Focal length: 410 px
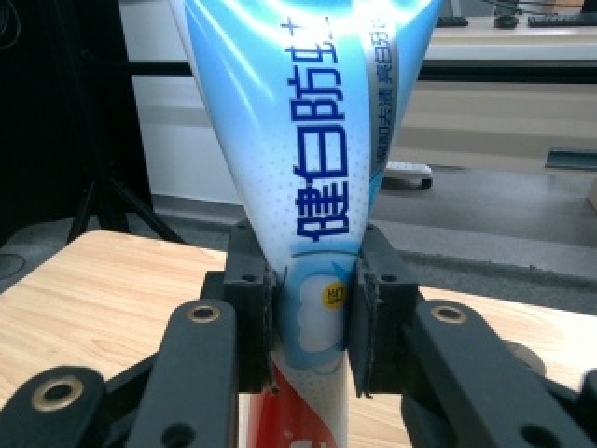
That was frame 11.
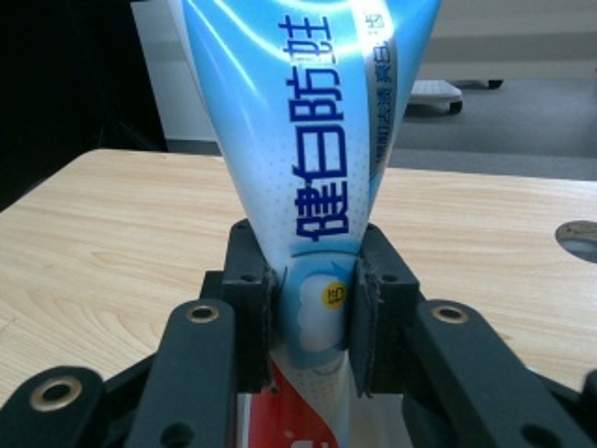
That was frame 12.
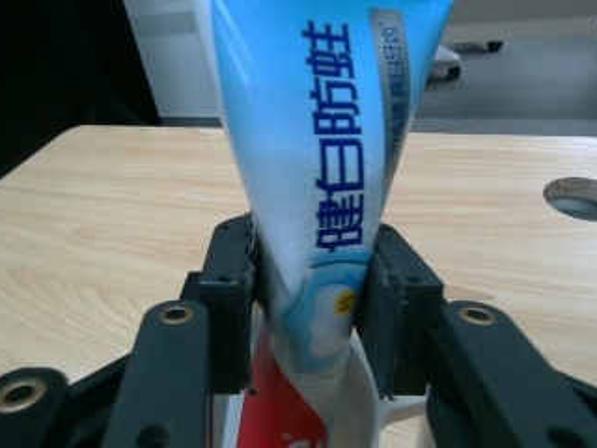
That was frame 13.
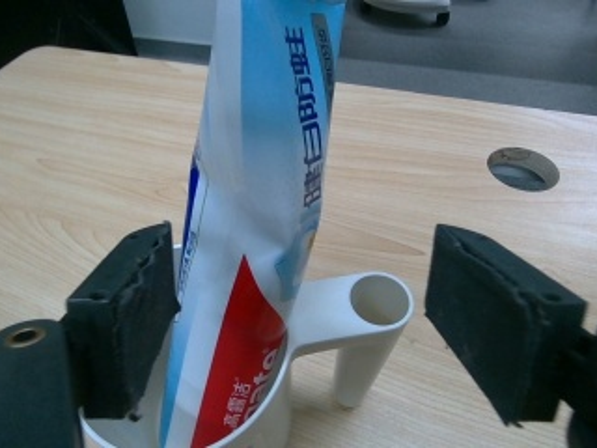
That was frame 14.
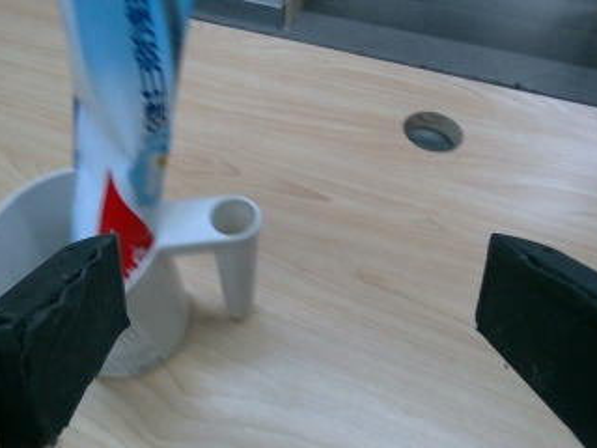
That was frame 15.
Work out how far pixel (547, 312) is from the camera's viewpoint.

~7.6 centimeters

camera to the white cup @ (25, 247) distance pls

~17.9 centimeters

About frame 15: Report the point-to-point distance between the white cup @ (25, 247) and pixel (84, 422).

~10.3 centimeters

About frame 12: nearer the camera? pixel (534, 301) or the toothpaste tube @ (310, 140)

the toothpaste tube @ (310, 140)

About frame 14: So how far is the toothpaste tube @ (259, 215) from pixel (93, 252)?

~23.3 centimeters

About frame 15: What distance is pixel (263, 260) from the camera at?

~27.1 centimeters

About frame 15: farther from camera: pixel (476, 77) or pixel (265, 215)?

pixel (476, 77)

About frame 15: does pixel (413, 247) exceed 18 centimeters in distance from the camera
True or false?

true

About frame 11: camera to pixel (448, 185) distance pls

~198.4 centimeters

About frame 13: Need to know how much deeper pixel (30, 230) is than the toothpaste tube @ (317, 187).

~27.4 centimeters

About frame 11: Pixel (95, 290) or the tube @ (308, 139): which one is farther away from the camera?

pixel (95, 290)

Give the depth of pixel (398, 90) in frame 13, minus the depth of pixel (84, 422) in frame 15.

-13.4 centimeters

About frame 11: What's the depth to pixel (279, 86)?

~7.4 centimeters

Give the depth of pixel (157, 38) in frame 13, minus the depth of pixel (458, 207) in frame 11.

-35.5 centimeters

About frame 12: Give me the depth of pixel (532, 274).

~29.0 centimeters

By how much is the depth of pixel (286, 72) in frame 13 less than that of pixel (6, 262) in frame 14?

19.7 centimeters

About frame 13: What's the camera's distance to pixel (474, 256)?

~27.0 centimeters

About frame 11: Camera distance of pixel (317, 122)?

~7.6 centimeters

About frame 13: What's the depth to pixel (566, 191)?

~32.4 centimeters

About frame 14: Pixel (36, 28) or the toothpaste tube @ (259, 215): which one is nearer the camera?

the toothpaste tube @ (259, 215)

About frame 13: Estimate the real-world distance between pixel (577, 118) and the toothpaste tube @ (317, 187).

~168.5 centimeters

